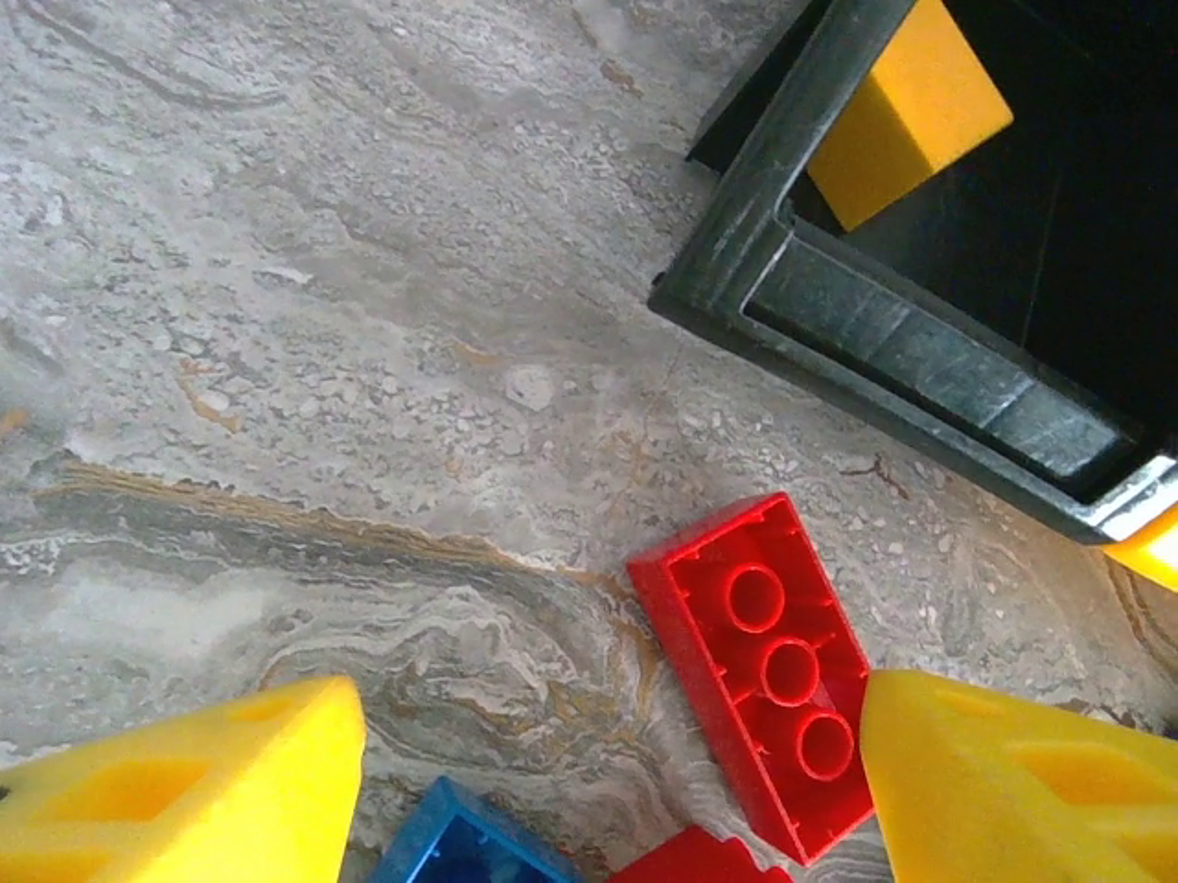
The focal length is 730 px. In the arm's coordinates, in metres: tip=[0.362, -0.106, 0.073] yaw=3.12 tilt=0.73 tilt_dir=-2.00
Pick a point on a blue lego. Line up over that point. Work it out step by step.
Blue lego: at (462, 848)
Spot straight below the gripper: (513, 673)
Gap right in the image ≈ -0.010 m
Gap up in the image ≈ -0.027 m
Image right, in the arm's axes = (cos(yaw), sin(yaw)) = (cos(3.12), sin(3.12)) = (-1.000, 0.022)
Image up, in the arm's axes = (-sin(yaw), cos(yaw)) = (-0.022, -1.000)
Move = gap right × image right + gap up × image up = -0.010 × (-1.000, 0.022) + (-0.027) × (-0.022, -1.000) = (0.011, 0.027) m
Target = tip + move = (0.362, -0.106) + (0.011, 0.027) = (0.373, -0.079) m
Distance to move = √(0.011² + 0.027²) = 0.029 m
Lined up to begin with (within 0.02 m)? 0.029 ≥ 0.02, so no
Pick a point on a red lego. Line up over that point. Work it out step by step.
Red lego: at (764, 665)
Spot straight below the gripper: (513, 673)
Gap right in the image ≈ 0.045 m
Gap up in the image ≈ 0.002 m
Image right, in the arm's axes = (cos(yaw), sin(yaw)) = (cos(3.12), sin(3.12)) = (-1.000, 0.022)
Image up, in the arm's axes = (-sin(yaw), cos(yaw)) = (-0.022, -1.000)
Move = gap right × image right + gap up × image up = 0.045 × (-1.000, 0.022) + 0.002 × (-0.022, -1.000) = (-0.045, -0.001) m
Target = tip + move = (0.362, -0.106) + (-0.045, -0.001) = (0.317, -0.107) m
Distance to move = √((-0.045)² + (-0.001)²) = 0.045 m
Lined up to begin with (within 0.02 m)? 0.045 ≥ 0.02, so no
